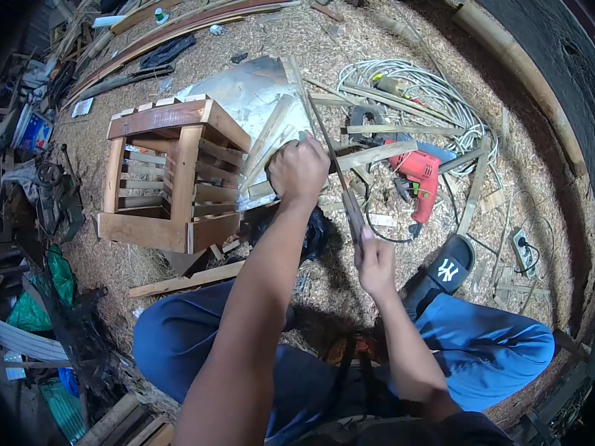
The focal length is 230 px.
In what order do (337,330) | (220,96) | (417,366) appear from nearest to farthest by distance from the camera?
(417,366)
(220,96)
(337,330)

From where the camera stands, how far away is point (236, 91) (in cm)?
40.3

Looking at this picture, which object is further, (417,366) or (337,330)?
(337,330)

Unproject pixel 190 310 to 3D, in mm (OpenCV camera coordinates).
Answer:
(-133, 107, 246)

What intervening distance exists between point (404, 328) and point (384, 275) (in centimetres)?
10.2

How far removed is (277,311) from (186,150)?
0.210 m

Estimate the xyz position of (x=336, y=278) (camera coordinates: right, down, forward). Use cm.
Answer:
(10.4, 15.0, 60.0)

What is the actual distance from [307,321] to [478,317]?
47.4cm

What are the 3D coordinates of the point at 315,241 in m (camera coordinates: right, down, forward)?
(0.041, 0.042, 0.511)

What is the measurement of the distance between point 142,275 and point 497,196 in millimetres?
1200

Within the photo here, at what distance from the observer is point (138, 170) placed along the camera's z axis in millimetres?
326

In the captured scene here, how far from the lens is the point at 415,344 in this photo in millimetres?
303

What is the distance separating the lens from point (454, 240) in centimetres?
52.9

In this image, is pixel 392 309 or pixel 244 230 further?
pixel 244 230

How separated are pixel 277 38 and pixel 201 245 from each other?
716 millimetres

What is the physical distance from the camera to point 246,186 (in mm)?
420

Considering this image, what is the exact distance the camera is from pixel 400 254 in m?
0.593

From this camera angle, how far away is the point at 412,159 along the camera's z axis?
48.3 cm

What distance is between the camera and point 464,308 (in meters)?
0.421

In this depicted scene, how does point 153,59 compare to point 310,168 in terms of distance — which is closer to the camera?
point 310,168

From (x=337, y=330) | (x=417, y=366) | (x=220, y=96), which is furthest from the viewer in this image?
(x=337, y=330)

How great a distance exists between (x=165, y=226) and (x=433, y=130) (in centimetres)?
63.9

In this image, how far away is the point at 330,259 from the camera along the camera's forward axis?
1.973 ft
